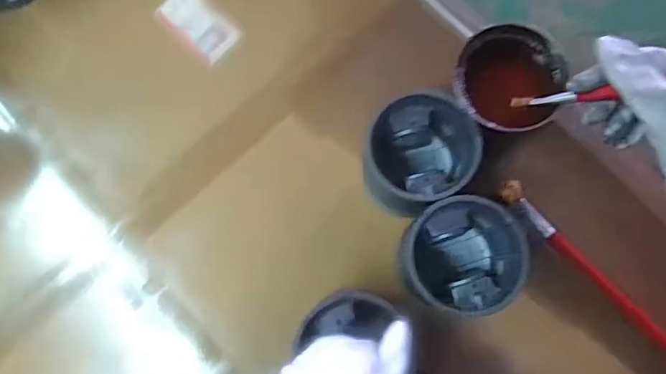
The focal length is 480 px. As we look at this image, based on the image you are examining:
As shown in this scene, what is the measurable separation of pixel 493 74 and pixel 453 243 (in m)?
0.173

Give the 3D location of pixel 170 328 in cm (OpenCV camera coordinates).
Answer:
(-15.9, 13.8, 46.9)

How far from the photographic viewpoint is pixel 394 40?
1.674ft

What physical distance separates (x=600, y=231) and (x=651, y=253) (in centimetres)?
4.9

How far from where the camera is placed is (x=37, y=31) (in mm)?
539

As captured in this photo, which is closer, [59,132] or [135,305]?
[135,305]

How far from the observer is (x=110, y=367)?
464mm

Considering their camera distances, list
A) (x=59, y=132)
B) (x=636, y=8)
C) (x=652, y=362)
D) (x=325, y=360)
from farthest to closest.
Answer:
(x=636, y=8), (x=59, y=132), (x=652, y=362), (x=325, y=360)

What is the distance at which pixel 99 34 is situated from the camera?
0.548m

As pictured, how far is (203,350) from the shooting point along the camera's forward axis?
1.530ft

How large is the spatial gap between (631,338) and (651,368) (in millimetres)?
31

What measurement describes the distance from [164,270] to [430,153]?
284 mm

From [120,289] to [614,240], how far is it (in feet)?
1.659

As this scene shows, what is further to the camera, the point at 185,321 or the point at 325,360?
the point at 185,321

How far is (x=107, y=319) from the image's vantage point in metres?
0.473

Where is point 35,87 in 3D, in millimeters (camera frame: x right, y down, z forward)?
(-332, -111, 537)

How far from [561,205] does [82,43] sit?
56.5 cm

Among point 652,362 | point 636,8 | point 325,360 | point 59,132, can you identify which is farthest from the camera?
point 636,8

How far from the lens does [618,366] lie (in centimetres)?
45.7

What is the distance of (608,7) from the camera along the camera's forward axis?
7.053 ft

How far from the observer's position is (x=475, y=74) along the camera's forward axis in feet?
1.557

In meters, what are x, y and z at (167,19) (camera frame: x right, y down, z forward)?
(-0.180, -0.182, 0.522)

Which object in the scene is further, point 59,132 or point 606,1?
point 606,1
